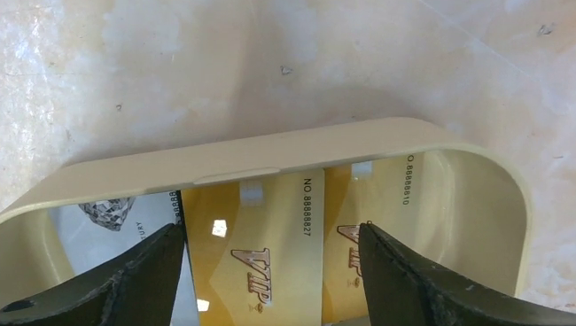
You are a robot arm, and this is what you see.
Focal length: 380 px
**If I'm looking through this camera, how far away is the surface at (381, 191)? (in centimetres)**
15.8 cm or so.

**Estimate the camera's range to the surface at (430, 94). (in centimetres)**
15.4 cm or so.

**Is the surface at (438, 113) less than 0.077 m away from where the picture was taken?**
no

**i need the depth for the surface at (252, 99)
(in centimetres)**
14.6 cm, roughly.

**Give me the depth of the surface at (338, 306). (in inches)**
Looks like 6.7 in.

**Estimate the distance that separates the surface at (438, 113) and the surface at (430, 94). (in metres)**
Roughly 0.009 m.

